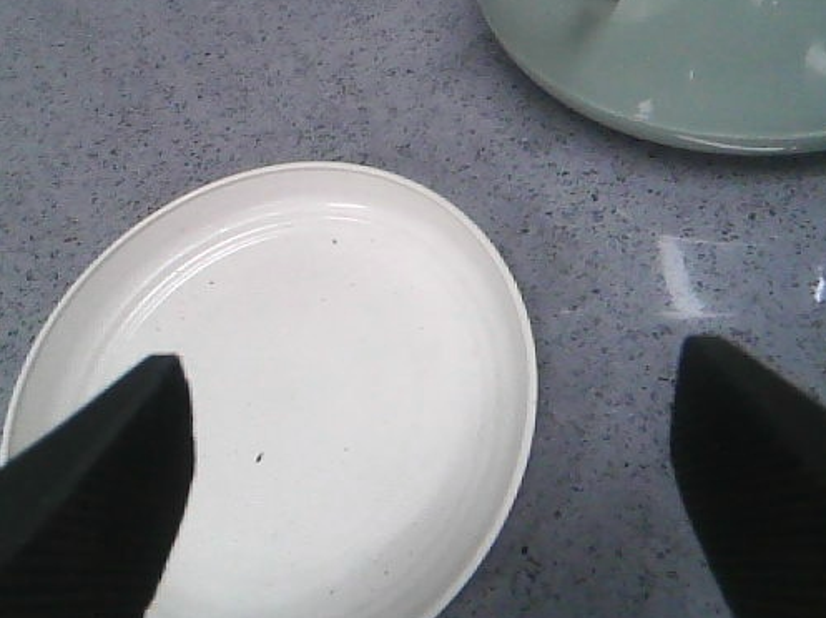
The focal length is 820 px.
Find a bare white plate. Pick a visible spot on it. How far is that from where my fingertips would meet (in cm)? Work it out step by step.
Where the fingertips would meet: at (434, 397), depth ≈ 12.0 cm
Bare white plate: at (336, 261), depth ≈ 34.3 cm
Ahead = object depth − fingertip depth = 34.3 − 12.0 = 22.3 cm
Right of the fingertips ≈ -4.0 cm
Down from the fingertips ≈ -0.1 cm
Straight-line distance = √(ahead² + right² + down²) = √(22.3² + (-4.0)² + (-0.1)²) = 22.7 cm
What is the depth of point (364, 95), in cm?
40.7
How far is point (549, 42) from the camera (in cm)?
32.3
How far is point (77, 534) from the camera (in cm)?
7.5
